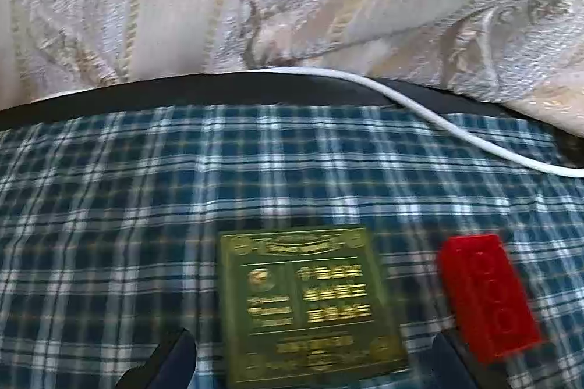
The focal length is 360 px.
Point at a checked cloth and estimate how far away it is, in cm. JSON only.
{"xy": [18, 306], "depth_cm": 13.6}
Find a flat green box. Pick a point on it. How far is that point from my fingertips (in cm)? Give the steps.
Where the fingertips would meet: at (311, 327), depth ≈ 13.1 cm
Flat green box: at (310, 306), depth ≈ 13.9 cm
Ahead = object depth - fingertip depth = 13.9 - 13.1 = 0.8 cm
Right of the fingertips ≈ 0.0 cm
Down from the fingertips ≈ -0.7 cm
Straight-line distance = sqrt(ahead^2 + right^2 + down^2) = sqrt(0.8^2 + 0.0^2 + (-0.7)^2) = 1.1 cm
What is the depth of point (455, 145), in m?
0.252
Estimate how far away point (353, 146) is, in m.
0.233
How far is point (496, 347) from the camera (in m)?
0.136
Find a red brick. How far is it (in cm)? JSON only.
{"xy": [488, 295], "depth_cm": 15.2}
